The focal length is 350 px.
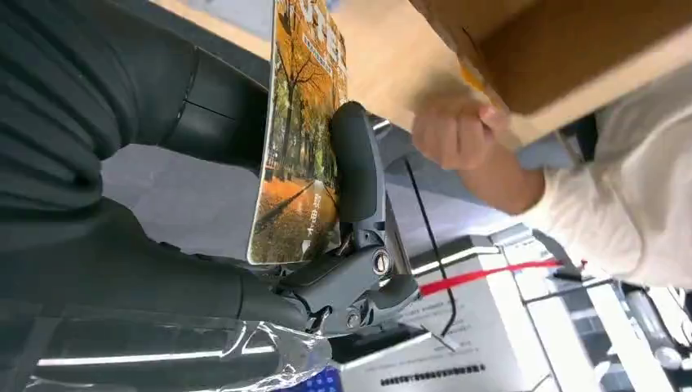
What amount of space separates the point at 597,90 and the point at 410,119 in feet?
0.93

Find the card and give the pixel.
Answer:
(298, 138)

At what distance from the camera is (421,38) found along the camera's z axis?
0.32 metres

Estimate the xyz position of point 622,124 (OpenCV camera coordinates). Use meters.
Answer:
(0.515, -0.138, 0.653)

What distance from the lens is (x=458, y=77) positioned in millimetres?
390

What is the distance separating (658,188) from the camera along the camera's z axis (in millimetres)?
608

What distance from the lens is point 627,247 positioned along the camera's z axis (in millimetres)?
633

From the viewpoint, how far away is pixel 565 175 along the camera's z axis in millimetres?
620

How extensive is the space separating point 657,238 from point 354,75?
2.071 ft

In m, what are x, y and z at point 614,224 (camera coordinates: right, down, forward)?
(0.484, 0.046, 0.630)

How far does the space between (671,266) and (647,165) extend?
0.608ft

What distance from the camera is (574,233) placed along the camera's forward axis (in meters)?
0.65

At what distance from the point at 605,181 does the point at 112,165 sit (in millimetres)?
1725

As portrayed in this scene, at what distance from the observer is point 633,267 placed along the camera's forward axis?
2.105 ft

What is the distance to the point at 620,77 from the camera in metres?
0.48
